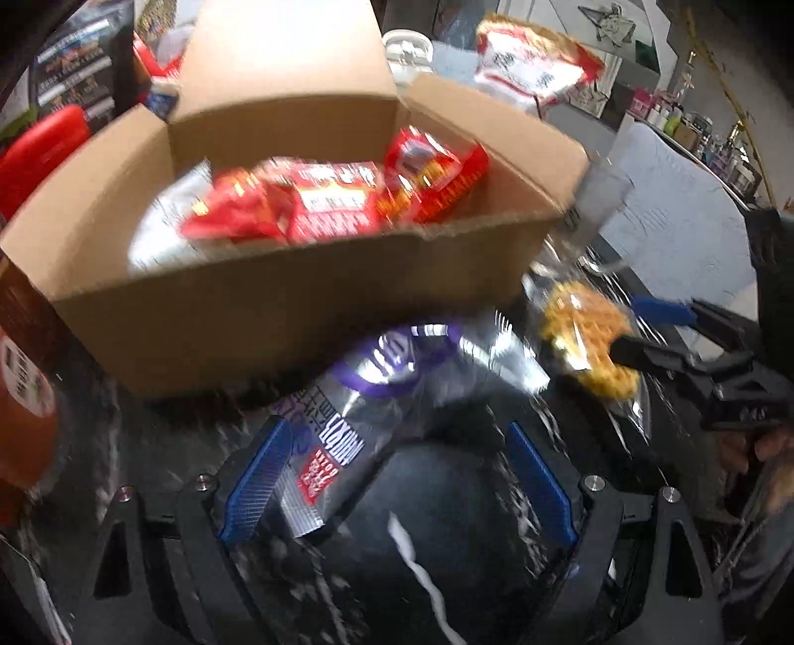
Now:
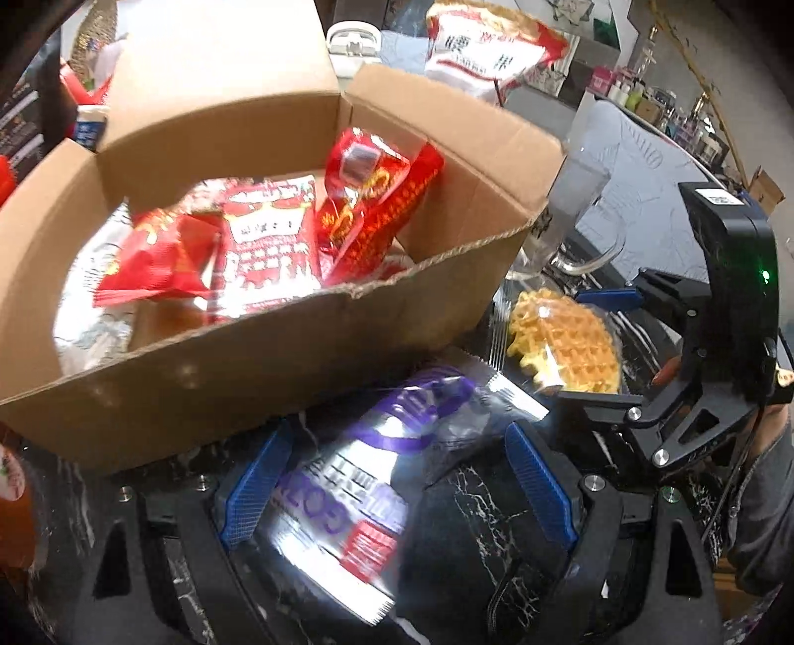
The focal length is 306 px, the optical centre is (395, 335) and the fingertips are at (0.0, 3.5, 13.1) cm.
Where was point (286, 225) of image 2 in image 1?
[350, 202]
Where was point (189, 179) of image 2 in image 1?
[257, 155]
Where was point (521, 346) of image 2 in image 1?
[555, 330]
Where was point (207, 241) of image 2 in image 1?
[279, 205]
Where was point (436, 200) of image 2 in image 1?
[482, 191]
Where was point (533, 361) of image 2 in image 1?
[565, 345]
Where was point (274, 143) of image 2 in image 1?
[335, 135]
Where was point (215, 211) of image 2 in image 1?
[284, 184]
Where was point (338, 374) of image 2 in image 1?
[393, 314]
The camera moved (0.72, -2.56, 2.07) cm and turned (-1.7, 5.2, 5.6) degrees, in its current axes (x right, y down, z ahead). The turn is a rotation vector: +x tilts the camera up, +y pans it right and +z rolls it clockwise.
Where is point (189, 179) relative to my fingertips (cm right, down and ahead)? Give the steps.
Same point in image 1: (257, 155)
Lens distortion: too large to triangulate
Depth by eye ≈ 20.3 cm
Right of the camera ≈ -18.7 cm
Down from the camera ≈ -14.2 cm
From the fingertips = (right, down, depth) - fingertips = (-18.7, -14.2, 20.3) - (0.0, 3.5, 13.1) = (-18.7, -17.7, 7.2) cm
If I closed now, would that point be between the fingertips? no
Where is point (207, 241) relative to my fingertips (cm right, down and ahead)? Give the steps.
Same point in image 1: (279, 205)
Lens distortion: noticeable, but triangulation still works here
Corrected for the turn = (279, 205) rotated by (1.7, -5.2, -5.6) degrees = (231, 202)
Disparity in y = 202 - 241 = -39 px
Pixels from centre = 202 - 335 = -133 px
Depth = (focal length · move down - pixels from centre · move ahead) / disparity = (306 · (-2.56) - (-133) · 2.07) / (-39) = (-783.36 - (-275.31)) / (-39) = -508.05 / (-39) = 13.0 cm
Right of the camera ≈ -9.7 cm
Down from the camera ≈ -4.8 cm
From the fingertips = (right, down, depth) - fingertips = (-9.7, -4.8, 13.0) - (0.0, 3.5, 13.1) = (-9.7, -8.3, -0.1) cm
If I closed now, would that point be between the fingertips? no
